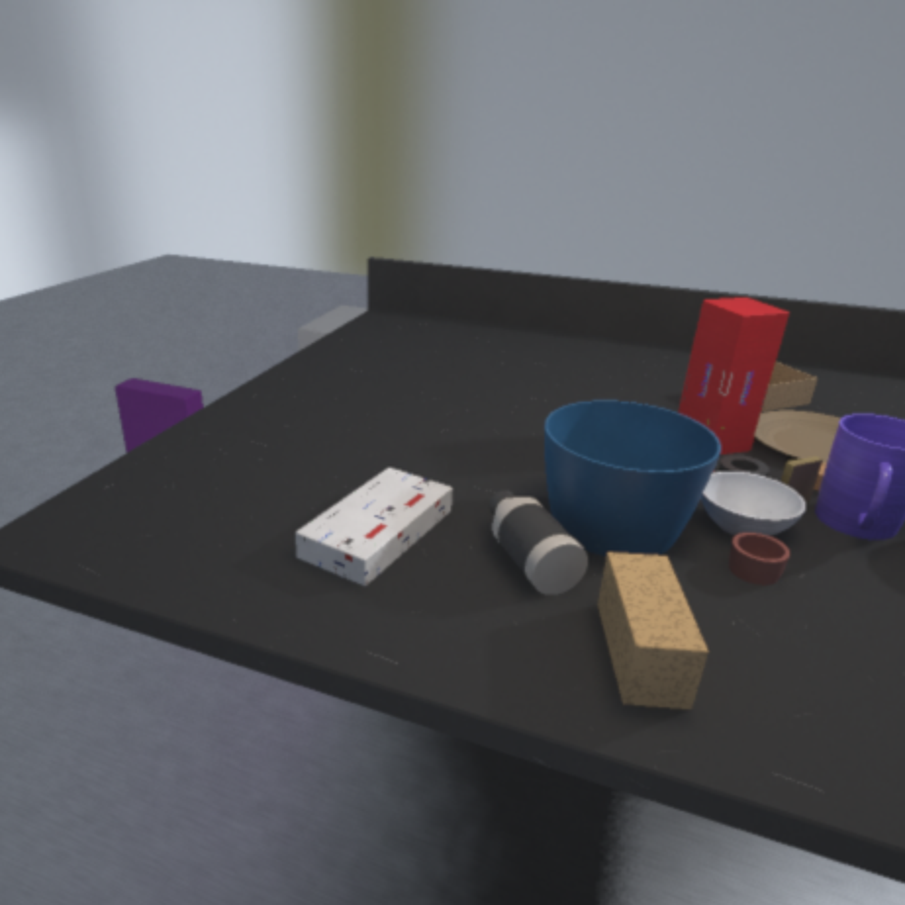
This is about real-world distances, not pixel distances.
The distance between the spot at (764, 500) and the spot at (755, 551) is 10.3 cm.
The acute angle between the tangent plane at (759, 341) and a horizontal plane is 90°.
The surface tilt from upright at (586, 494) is 9°.
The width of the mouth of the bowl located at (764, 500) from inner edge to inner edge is 9.7 cm.
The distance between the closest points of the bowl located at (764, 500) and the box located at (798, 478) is 1.7 cm.
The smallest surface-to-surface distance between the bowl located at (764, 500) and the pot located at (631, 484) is 1.6 cm.
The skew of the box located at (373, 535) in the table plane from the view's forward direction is 27°.
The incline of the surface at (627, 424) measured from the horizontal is 83°.
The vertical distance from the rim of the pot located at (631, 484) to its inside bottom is 10.5 cm.
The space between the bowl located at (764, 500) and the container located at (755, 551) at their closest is 1.3 cm.
